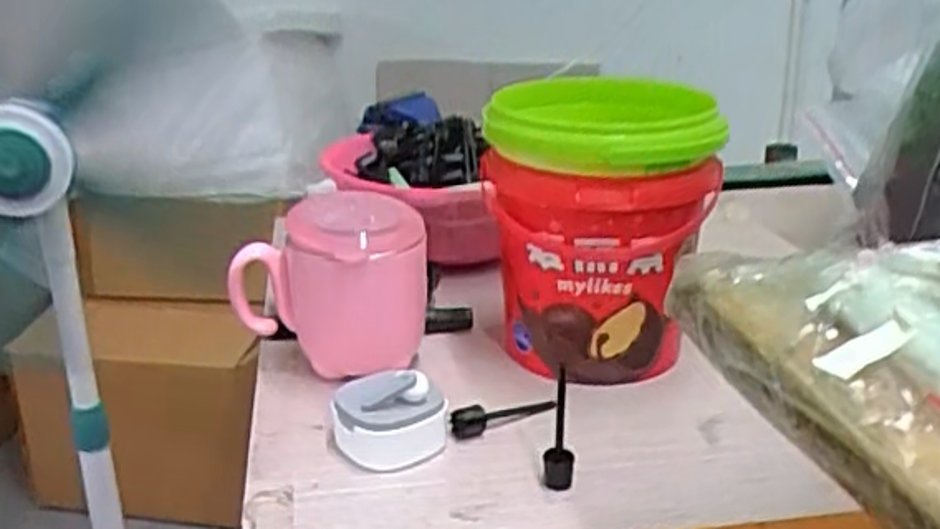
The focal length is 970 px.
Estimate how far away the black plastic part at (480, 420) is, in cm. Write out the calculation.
Endpoints: (450, 427), (555, 401)
Actual span ≈ 5.8 cm
Apparent span = √((555 − 450)² + (427 − 401)²) = 108 px
Distance from the camera = focal length × actual span ÷ apparent span = 970 × 5.8 ÷ 108 = 52.1 cm
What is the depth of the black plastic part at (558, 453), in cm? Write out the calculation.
Endpoints: (560, 366), (560, 491)
Actual span ≈ 5.9 cm
Apparent span = 491 − 366 = 125 px
Distance from the camera = focal length × actual span ÷ apparent span = 970 × 5.9 ÷ 125 = 45.8 cm
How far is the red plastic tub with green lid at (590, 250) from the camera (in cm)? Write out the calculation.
Endpoints: (604, 77), (604, 384)
Actual span ≈ 18.3 cm
Apparent span = 384 − 77 = 307 px
Distance from the camera = focal length × actual span ÷ apparent span = 970 × 18.3 ÷ 307 = 57.8 cm
